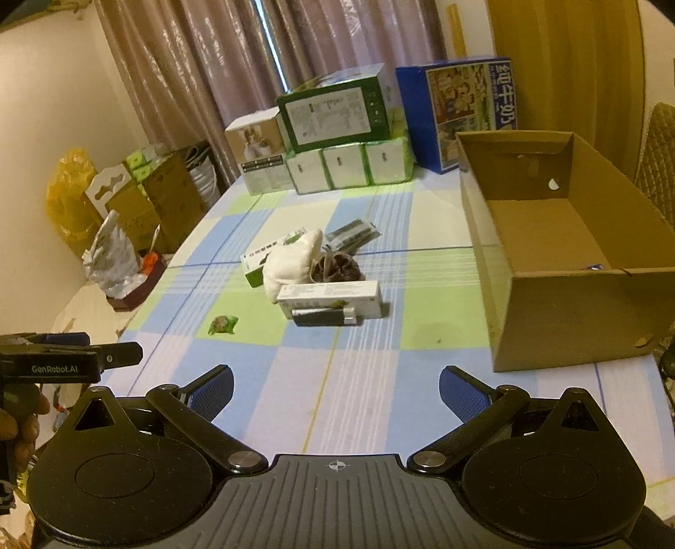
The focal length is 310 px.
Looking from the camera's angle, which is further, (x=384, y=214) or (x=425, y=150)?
(x=425, y=150)

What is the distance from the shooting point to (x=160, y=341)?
1.460 feet

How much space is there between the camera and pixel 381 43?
114.2 cm

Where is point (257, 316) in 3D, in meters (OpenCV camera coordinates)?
(-0.111, 0.034, 0.433)

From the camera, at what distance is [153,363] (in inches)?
16.27

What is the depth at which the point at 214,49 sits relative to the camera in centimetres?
120.5

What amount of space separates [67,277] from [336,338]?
1.76 metres

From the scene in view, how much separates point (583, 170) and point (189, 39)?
184.1 centimetres

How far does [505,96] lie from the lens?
0.54m

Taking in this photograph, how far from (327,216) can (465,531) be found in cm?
57.1

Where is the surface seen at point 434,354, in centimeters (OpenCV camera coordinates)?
(10.3, 6.5, 31.9)

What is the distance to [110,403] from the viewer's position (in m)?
0.07

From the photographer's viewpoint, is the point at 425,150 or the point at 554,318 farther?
the point at 425,150

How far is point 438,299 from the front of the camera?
1.225ft

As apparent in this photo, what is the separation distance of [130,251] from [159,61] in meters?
1.21

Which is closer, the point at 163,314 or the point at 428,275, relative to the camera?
the point at 428,275

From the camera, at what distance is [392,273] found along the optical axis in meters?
0.43
